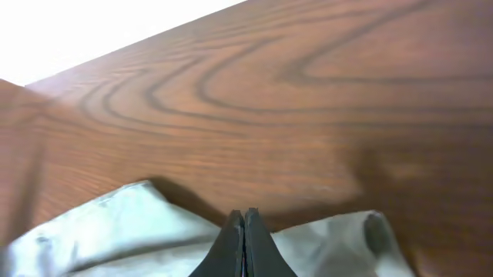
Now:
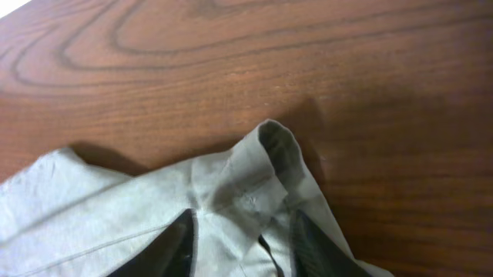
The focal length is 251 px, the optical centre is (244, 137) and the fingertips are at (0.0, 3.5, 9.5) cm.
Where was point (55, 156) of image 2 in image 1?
[139, 188]
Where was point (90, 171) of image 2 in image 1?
[172, 210]
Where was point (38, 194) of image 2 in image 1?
[120, 219]
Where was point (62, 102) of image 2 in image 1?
[147, 138]
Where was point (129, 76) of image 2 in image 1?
[213, 125]
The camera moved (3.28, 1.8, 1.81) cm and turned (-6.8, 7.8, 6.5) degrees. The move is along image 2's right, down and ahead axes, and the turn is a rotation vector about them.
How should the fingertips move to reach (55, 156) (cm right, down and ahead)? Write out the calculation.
Same point in image 1: (139, 188)
Lens distortion: small
Corrected for the turn = (139, 188) rotated by (6.8, -7.8, -6.5) degrees = (104, 174)
Shift in x = 104 - 55 = 49 px
Pixels from centre = 104 - 244 = -140 px
Depth = (focal length * move right - pixels from centre * move ahead) / shift = (251 * 3.28 - (-140) * 1.81) / 49 = (823.28 - (-253.4)) / 49 = 1076.68 / 49 = 22.0 cm
Right of the camera: about -16.8 cm
Down from the camera: about 1.7 cm
Offset = (right, down, depth) - fingertips = (-16.8, 1.7, 22.0) - (0.0, 3.5, 9.5) = (-16.8, -1.8, 12.5) cm
Between the fingers? no
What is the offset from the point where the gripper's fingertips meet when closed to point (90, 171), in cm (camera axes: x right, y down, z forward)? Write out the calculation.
Same point in image 1: (172, 210)
Lens distortion: small
Corrected for the turn = (172, 210) rotated by (6.8, -7.8, -6.5) degrees = (143, 191)
Shift in x = 143 - 90 = 53 px
Pixels from centre = 143 - 244 = -101 px
Depth = (focal length * move right - pixels from centre * move ahead) / shift = (251 * 3.28 - (-101) * 1.81) / 53 = (823.28 - (-182.81)) / 53 = 1006.09 / 53 = 19.0 cm
Right of the camera = (x - centre x) * depth / focal length = (90 - 244) * 19.0 / 251 = -11.7 cm
Down from the camera = (y - centre y) * depth / focal length = (171 - 137) * 19.0 / 251 = 2.6 cm
Offset = (right, down, depth) - fingertips = (-11.7, 2.6, 19.0) - (0.0, 3.5, 9.5) = (-11.7, -0.9, 9.5) cm
Between the fingers? no
